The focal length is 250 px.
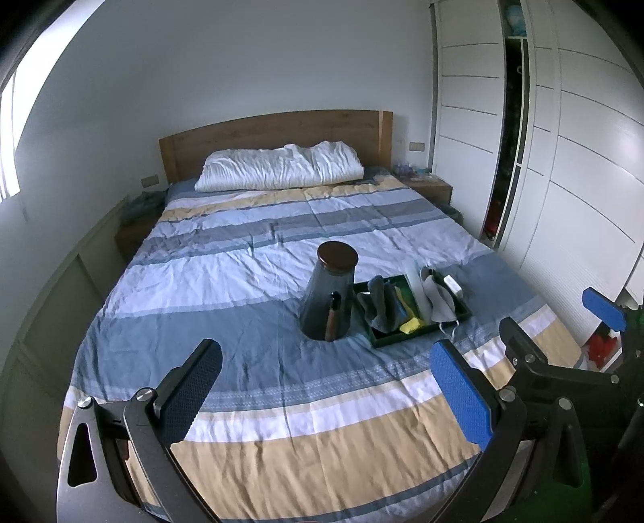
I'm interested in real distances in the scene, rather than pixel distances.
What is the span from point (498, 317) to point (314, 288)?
572mm

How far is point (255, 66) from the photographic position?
1273 mm

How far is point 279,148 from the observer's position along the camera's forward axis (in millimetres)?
1649

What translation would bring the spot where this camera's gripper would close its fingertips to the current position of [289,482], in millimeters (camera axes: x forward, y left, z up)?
(209, 64, -346)

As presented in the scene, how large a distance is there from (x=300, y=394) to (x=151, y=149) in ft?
6.59

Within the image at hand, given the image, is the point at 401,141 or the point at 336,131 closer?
the point at 336,131

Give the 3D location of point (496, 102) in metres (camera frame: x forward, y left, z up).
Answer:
(1.091, -1.185, 1.195)

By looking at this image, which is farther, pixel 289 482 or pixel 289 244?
pixel 289 244

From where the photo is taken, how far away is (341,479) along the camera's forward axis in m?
0.34

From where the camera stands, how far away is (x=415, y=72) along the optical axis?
1491 millimetres

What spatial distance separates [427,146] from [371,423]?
230.3 centimetres

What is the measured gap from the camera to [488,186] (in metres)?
1.47

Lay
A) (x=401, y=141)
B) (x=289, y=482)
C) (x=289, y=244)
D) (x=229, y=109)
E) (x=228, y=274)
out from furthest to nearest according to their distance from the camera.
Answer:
(x=401, y=141) → (x=229, y=109) → (x=289, y=244) → (x=228, y=274) → (x=289, y=482)

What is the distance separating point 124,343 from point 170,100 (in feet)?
5.67

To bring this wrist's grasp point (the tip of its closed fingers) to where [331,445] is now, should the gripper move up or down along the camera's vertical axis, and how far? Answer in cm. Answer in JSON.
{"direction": "down", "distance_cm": 29.3}

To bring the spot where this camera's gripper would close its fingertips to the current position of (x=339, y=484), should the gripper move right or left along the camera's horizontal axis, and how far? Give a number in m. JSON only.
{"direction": "right", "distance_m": 0.027}

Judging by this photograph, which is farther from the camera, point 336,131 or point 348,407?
point 336,131

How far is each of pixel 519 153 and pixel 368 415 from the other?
70.99 inches

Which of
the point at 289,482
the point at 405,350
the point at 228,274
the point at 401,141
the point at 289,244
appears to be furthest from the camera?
the point at 401,141

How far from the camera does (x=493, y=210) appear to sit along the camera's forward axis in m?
1.59

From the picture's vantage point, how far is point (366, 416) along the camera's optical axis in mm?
449

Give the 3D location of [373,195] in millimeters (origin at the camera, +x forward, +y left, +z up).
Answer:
(1372, -284, 461)

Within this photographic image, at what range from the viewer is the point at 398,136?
184.9 centimetres

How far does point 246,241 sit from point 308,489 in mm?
921

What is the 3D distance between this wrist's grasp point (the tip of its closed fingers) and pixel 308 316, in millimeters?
471

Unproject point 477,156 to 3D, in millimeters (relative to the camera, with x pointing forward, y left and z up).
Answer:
(1481, -1164, 905)

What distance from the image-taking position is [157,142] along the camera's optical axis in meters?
1.40
